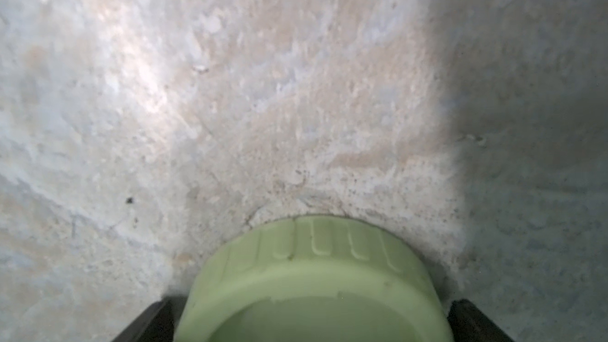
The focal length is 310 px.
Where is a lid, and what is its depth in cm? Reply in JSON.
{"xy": [313, 333], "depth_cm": 8.7}
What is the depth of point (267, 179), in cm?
8.4
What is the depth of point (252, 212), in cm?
8.8
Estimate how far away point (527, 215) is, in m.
0.091
